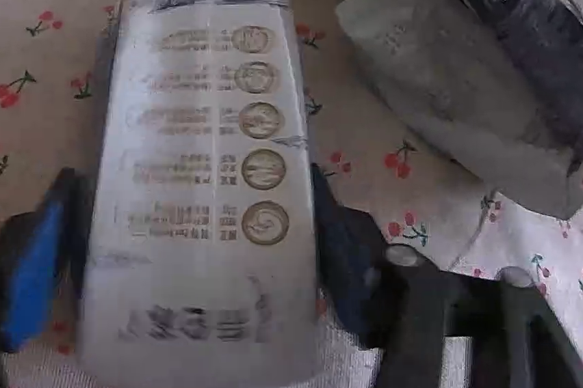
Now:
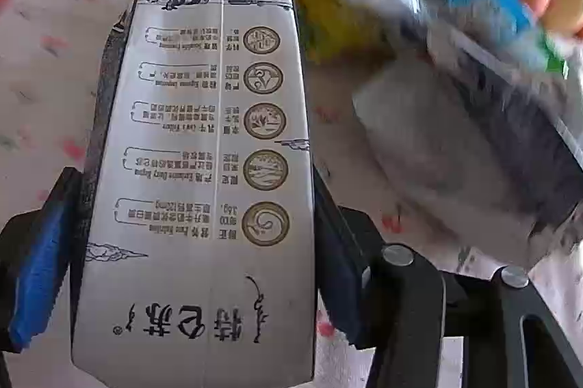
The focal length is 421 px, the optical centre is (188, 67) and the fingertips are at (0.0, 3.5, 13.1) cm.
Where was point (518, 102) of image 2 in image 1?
[540, 7]
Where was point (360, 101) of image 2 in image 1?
[346, 13]
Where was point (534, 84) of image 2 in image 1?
out of view
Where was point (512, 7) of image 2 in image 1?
out of view
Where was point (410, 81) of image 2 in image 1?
out of view
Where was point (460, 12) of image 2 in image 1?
out of view
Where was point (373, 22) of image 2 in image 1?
out of view
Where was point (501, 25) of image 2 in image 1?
out of view
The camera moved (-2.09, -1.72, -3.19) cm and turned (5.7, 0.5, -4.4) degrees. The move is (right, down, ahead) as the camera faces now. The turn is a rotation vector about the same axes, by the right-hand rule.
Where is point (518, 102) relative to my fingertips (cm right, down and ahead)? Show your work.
Match in image 1: (540, 7)
Lens distortion: too large to triangulate
Depth ≈ 14.6 cm
Right of the camera ≈ 14.9 cm
Down from the camera ≈ 1.6 cm
From the fingertips = (right, down, depth) - fingertips = (14.9, 1.6, 14.6) - (0.0, 3.5, 13.1) = (14.9, -1.9, 1.5) cm
If I closed now, would that point be between the fingertips? no
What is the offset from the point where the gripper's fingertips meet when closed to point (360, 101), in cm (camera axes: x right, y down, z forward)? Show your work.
Match in image 1: (346, 13)
Lens distortion: too large to triangulate
Depth ≈ 18.8 cm
Right of the camera ≈ 8.2 cm
Down from the camera ≈ 1.6 cm
From the fingertips = (right, down, depth) - fingertips = (8.2, 1.6, 18.8) - (0.0, 3.5, 13.1) = (8.2, -1.9, 5.7) cm
If I closed now, would that point be between the fingertips? no
